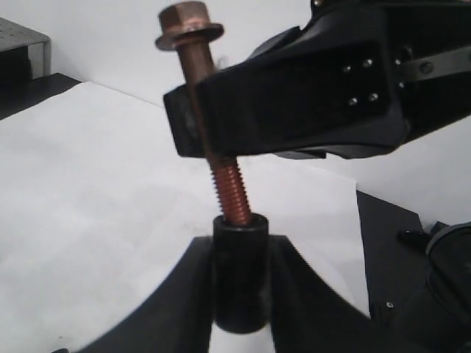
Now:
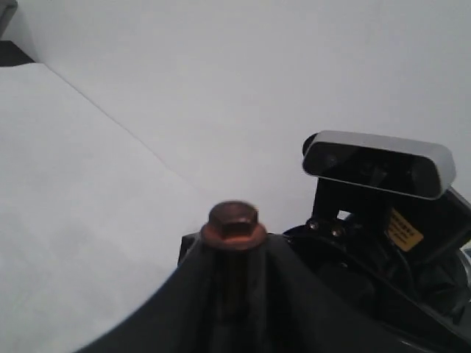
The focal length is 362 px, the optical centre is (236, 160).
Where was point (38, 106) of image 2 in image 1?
[93, 118]
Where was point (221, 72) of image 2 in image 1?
[238, 18]
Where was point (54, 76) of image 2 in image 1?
[101, 89]
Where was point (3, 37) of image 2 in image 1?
[51, 72]
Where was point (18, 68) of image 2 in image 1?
[69, 92]
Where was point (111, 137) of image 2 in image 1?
[165, 123]
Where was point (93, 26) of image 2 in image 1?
[112, 27]
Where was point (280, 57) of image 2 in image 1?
out of view
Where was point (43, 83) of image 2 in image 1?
[93, 97]
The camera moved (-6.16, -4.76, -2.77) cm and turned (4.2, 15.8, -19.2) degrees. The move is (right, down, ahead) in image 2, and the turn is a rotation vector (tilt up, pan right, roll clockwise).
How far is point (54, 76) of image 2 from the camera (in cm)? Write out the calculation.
Match in image 1: (101, 89)
Lens distortion: small
With the camera's turn undone = (101, 89) rotated by (-4.2, -15.8, 19.2) degrees = (9, 44)
Disparity in x = 9 - 54 = -45 px
Pixels from centre = 9 - 236 = -227 px
Depth = (focal length * move right - pixels from centre * move ahead) / disparity = (362 * (-6.16) - (-227) * (-2.77)) / (-45) = (-2229.92 - 628.79) / (-45) = -2858.71 / (-45) = 63.5 cm
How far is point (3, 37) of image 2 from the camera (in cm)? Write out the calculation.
Match in image 1: (51, 72)
Lens distortion: small
With the camera's turn undone = (51, 72) rotated by (-4.2, -15.8, 19.2) degrees = (-45, 2)
Disparity in x = -45 - 3 = -48 px
Pixels from centre = -45 - 236 = -281 px
Depth = (focal length * move right - pixels from centre * move ahead) / disparity = (362 * (-6.16) - (-281) * (-2.77)) / (-48) = (-2229.92 - 778.37) / (-48) = -3008.29 / (-48) = 62.7 cm
